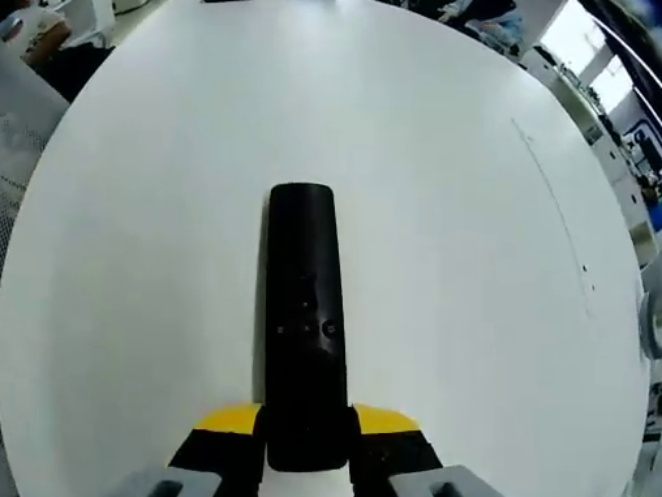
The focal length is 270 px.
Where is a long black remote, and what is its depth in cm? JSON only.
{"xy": [306, 408], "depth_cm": 11.3}
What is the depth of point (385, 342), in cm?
14.7
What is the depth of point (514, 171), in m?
0.221
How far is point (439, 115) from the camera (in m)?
0.223
